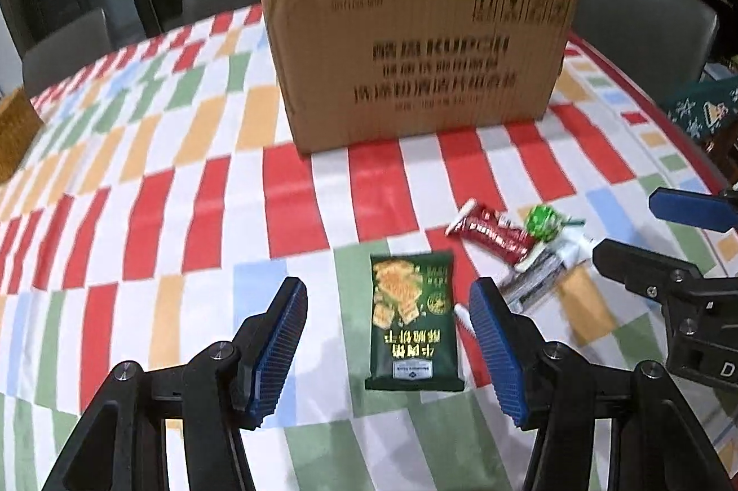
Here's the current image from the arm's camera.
Input: Suppose the robot's fingers can barely span the cardboard box at pixel (x=393, y=38). Would they span the small green snack packet at pixel (x=412, y=343)?
(A) no (B) yes
Output: (B)
Input: If a lid made to fit the small green snack packet at pixel (x=412, y=343) were put over the cardboard box at pixel (x=393, y=38), would it be too small?
(A) no (B) yes
Output: (B)
